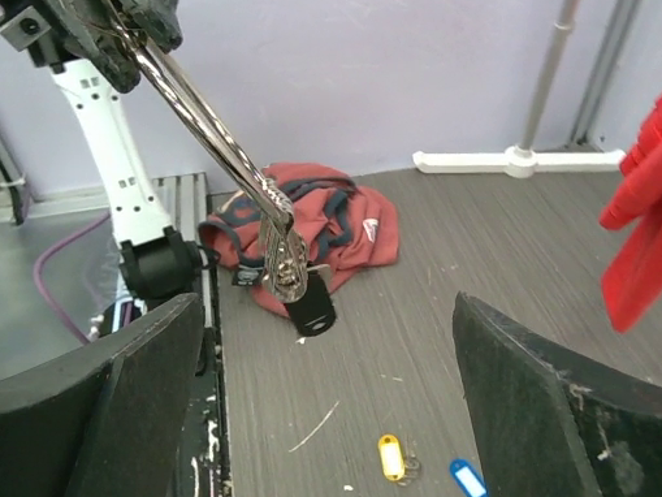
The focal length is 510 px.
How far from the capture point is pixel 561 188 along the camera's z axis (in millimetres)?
853

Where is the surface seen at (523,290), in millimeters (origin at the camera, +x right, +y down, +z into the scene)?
(263, 58, 696)

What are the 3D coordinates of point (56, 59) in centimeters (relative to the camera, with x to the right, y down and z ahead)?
(-25.7, -17.7, 47.4)

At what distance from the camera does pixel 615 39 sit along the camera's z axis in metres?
0.856

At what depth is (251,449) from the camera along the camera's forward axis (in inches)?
21.42

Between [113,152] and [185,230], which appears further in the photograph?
[185,230]

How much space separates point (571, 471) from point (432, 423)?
0.517 m

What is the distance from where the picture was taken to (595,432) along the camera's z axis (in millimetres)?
69

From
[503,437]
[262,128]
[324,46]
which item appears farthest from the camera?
[262,128]

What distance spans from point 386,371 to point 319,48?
0.497m

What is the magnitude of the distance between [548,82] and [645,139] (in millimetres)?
364

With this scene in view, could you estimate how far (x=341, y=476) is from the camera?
52.2 cm

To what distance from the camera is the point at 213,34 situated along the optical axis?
746 millimetres

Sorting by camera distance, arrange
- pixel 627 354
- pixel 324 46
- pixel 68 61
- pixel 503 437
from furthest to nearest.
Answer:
pixel 324 46, pixel 627 354, pixel 68 61, pixel 503 437

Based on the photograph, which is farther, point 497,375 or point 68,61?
point 68,61

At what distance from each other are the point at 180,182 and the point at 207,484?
52.2cm

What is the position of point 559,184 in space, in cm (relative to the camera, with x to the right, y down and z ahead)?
(38.9, -10.9, 86.2)

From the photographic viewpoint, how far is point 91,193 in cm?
84.8

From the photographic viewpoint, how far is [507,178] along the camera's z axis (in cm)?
87.4

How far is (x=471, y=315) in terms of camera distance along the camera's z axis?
0.428 feet

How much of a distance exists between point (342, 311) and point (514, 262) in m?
0.264

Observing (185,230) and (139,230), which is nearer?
(139,230)

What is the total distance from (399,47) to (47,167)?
59.8 cm
